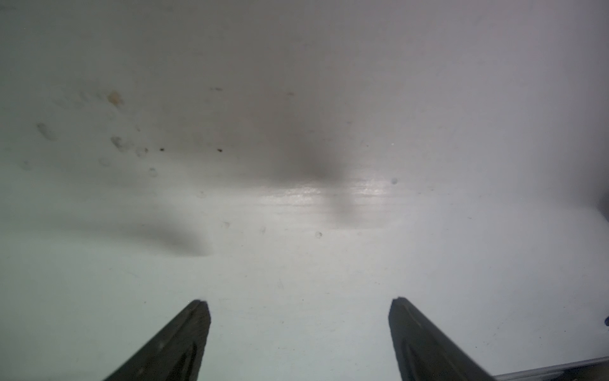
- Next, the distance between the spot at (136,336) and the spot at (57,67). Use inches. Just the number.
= 5.7
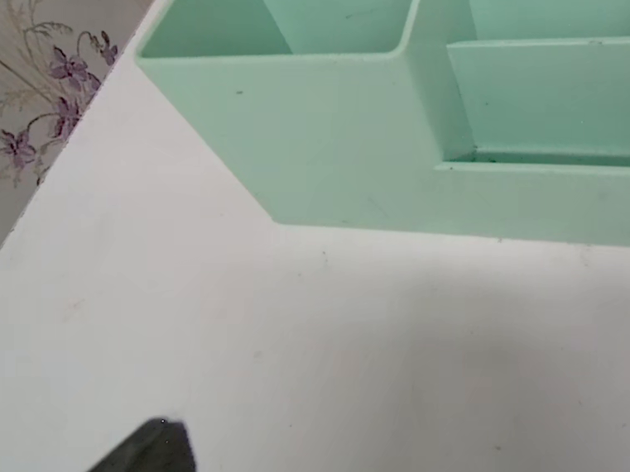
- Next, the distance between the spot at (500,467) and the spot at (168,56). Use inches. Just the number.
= 6.1
